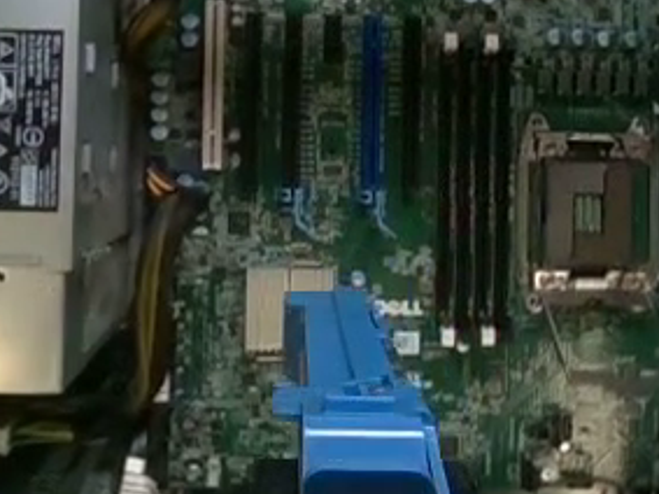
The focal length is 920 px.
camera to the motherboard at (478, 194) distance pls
Along the camera's viewing axis, the motherboard at (478, 194) is 48.3cm out.
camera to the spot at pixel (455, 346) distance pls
Along the camera's viewing axis, the spot at pixel (455, 346) is 48.9cm out.
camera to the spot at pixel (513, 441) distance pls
Along the camera's viewing axis, the spot at pixel (513, 441) is 49.9cm out.
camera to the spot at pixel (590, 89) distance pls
Along the camera's viewing axis, the spot at pixel (590, 89) is 48.3cm out.
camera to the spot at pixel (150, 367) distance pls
Along the camera's viewing axis, the spot at pixel (150, 367) is 40.4cm out.
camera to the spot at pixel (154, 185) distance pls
Along the camera's viewing axis, the spot at pixel (154, 185) is 43.8cm out.
